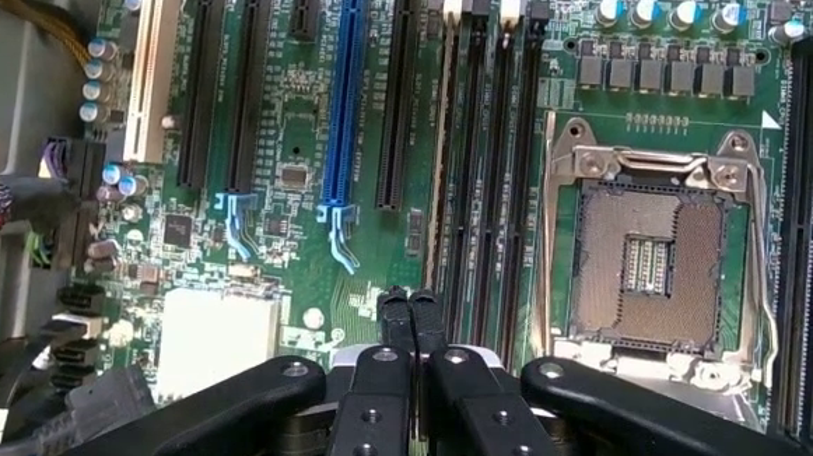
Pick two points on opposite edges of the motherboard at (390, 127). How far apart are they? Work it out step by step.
Real size ≈ 27.0 cm
Edge pixels: (81, 113), (787, 145)
Size in pixels = √((787 − 81)² + (145 − 113)²) = 707 px
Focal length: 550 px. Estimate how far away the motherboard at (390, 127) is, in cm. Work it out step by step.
Depth = focal length × real size / size in pixels = 550 × 27.0 / 707 = 21.0 cm
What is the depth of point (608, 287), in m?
0.198
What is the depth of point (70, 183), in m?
0.216
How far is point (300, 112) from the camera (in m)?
0.223
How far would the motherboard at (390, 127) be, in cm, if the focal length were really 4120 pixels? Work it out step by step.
Depth = focal length × real size / size in pixels = 4120 × 27.0 / 707 = 157.3 cm
